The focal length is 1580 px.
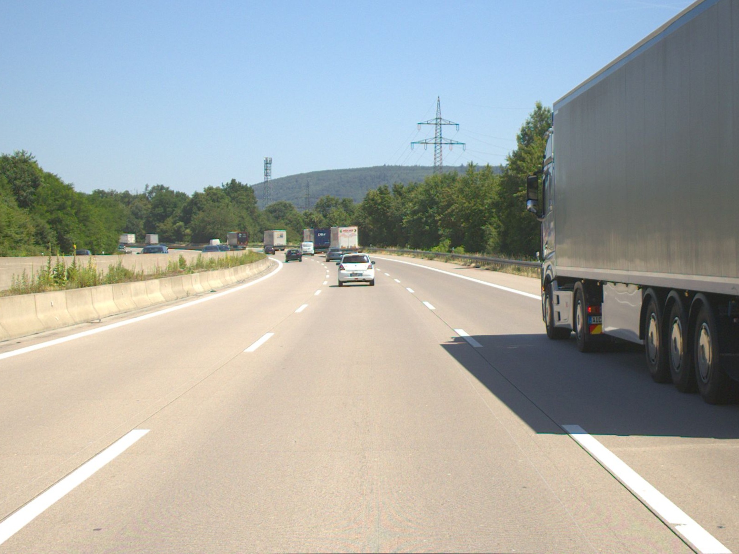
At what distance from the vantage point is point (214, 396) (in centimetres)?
1674

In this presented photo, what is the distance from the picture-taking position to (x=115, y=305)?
42386 mm

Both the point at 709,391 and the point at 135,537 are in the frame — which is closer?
the point at 135,537

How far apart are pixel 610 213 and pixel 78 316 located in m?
18.1

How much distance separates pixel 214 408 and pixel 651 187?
6.30 meters

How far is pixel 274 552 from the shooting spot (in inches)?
311

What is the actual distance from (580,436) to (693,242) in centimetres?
433

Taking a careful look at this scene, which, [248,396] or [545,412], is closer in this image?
[545,412]

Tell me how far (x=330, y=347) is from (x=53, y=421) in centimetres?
1107

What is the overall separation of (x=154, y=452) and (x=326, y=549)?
4.26m

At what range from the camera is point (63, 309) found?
35.9 meters

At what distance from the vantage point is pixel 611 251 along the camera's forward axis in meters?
21.6

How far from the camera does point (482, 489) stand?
32.8ft

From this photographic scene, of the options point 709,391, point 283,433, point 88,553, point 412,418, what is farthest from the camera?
point 709,391

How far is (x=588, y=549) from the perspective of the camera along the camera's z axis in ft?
26.3

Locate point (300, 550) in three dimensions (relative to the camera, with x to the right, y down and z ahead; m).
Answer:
(-0.35, 1.37, 7.99)

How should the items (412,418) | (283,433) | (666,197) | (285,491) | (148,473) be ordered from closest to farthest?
(285,491) < (148,473) < (283,433) < (412,418) < (666,197)

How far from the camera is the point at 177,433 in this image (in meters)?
13.3

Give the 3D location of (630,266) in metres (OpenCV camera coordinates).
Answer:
(3.32, -0.13, 20.11)

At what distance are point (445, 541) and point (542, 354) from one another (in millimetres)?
14417

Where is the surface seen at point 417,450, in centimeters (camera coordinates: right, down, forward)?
(36, 131, 1198)

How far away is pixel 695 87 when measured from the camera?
16.1m
